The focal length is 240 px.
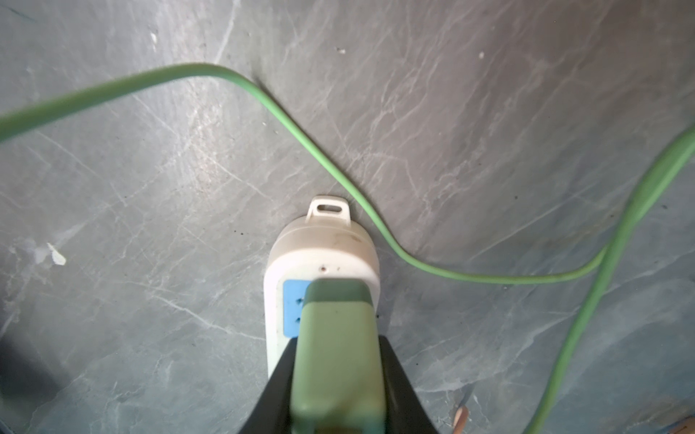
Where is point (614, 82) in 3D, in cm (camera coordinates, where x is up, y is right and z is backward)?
(4.7, 10.8, -9.5)

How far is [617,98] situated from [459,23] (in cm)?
7.3

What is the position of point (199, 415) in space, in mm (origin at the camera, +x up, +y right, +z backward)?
(-158, -116, -202)

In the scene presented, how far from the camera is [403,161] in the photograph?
11.0 centimetres

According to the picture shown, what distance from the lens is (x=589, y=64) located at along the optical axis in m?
0.09

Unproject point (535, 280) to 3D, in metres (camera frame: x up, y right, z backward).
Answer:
(-0.036, 0.109, -0.136)

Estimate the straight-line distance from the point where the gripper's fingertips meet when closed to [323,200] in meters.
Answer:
0.06

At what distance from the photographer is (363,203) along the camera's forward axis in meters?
0.12

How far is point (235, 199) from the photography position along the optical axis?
0.12 m

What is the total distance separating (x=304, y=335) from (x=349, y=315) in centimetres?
1.6

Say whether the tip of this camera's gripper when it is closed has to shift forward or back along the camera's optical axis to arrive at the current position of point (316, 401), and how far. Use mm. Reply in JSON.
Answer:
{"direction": "back", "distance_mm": 31}

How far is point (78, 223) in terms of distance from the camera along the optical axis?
0.411 ft

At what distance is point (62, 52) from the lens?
0.305 feet

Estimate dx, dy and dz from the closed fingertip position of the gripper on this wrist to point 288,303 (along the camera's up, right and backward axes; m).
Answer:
(0.013, -0.023, -0.012)

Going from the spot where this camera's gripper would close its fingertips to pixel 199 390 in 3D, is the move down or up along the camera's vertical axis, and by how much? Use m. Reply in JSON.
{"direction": "down", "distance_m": 0.077}

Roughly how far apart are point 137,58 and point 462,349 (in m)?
0.23

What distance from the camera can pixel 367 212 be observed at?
119 millimetres

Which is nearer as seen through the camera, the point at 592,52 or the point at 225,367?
the point at 592,52

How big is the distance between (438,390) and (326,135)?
0.634 ft

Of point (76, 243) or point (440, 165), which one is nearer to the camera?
point (440, 165)

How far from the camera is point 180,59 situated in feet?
0.31

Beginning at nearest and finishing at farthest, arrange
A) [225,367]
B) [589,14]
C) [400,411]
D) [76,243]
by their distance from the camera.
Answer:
1. [400,411]
2. [589,14]
3. [76,243]
4. [225,367]

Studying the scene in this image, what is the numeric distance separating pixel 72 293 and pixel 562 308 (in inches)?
11.60

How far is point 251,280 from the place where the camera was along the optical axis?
0.14m

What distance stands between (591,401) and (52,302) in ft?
1.25

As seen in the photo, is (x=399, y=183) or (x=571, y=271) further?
(x=571, y=271)

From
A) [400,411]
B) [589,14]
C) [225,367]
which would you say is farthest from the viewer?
[225,367]
